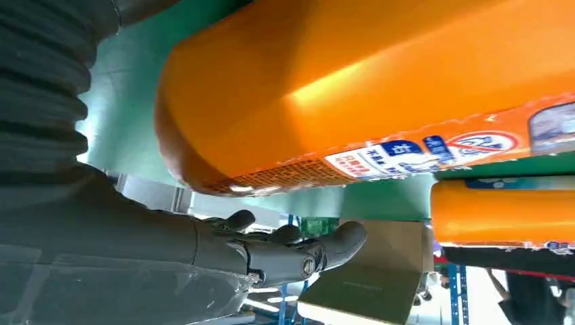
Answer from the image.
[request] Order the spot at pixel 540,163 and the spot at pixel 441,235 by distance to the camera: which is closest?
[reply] The spot at pixel 540,163.
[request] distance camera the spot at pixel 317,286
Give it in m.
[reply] 0.629 m.
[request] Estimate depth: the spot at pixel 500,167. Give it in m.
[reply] 0.290 m.
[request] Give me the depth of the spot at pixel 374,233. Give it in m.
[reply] 0.719 m.
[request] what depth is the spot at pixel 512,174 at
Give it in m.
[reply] 0.307 m.
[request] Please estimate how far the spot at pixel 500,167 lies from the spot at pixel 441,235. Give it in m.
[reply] 0.097 m.
